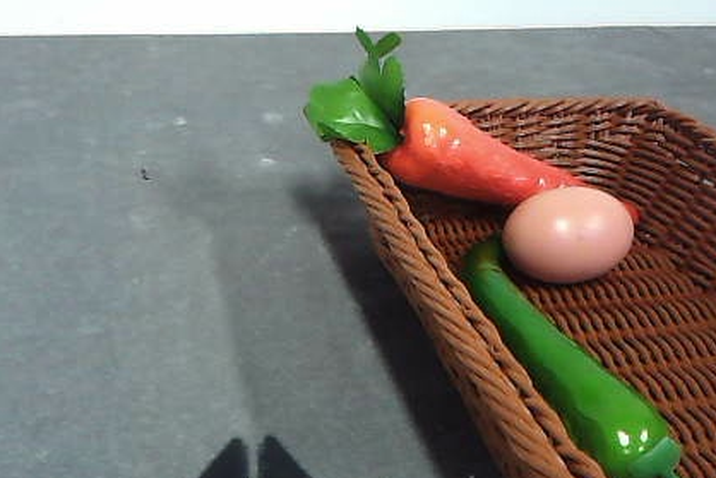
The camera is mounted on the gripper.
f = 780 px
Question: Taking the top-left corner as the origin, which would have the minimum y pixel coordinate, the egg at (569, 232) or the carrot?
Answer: the carrot

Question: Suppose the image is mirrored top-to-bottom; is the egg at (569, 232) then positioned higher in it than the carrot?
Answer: yes

